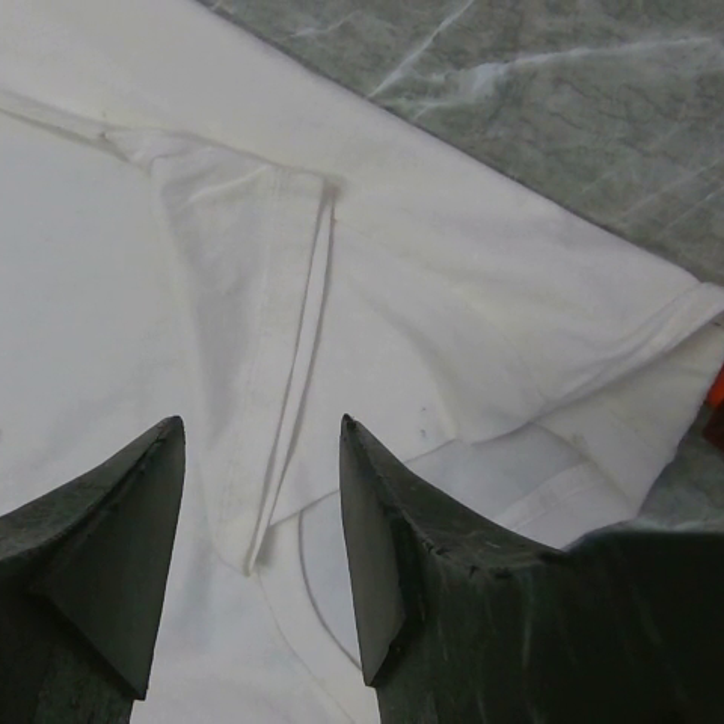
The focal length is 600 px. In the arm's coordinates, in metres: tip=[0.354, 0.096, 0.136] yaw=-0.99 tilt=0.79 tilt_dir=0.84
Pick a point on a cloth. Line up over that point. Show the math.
Cloth: at (82, 219)
Where the gripper would land: (339, 369)
Offset right in the picture: about -0.128 m
Offset up in the picture: about 0.070 m
Picture right, in the arm's axes = (cos(yaw), sin(yaw)) = (cos(-0.99), sin(-0.99)) = (0.549, -0.836)
Picture up, in the arm's axes = (-sin(yaw), cos(yaw)) = (0.836, 0.549)
Move = offset right * picture right + offset up * picture up = -0.128 * (0.549, -0.836) + 0.070 * (0.836, 0.549) = (-0.012, 0.145) m
Goal = tip + move = (0.354, 0.096) + (-0.012, 0.145) = (0.342, 0.241) m
Distance to move = sqrt((-0.012)^2 + 0.145^2) = 0.145 m
Lined up before moving (within 0.02 m)? 0.145 >= 0.02, so no
